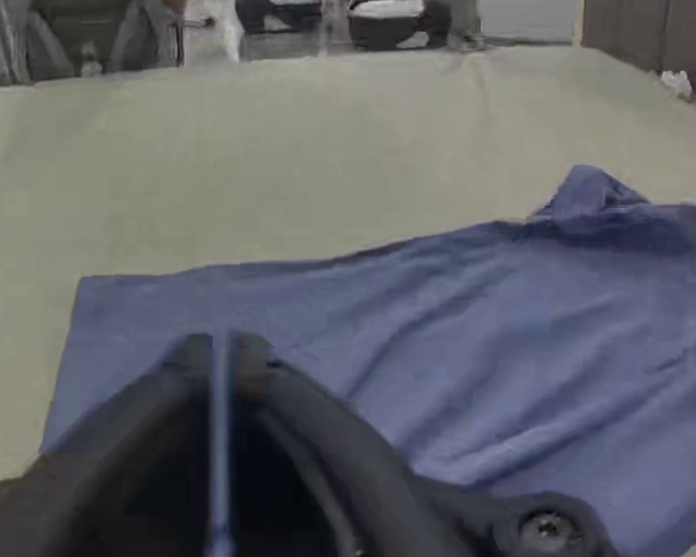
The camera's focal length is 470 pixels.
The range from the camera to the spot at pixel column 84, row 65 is 897 mm.
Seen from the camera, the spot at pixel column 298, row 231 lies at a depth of 458 mm.
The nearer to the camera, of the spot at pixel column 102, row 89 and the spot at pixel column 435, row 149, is the spot at pixel column 435, row 149.
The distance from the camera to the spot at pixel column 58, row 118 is 664 mm.
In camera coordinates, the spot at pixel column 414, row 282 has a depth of 398 mm.
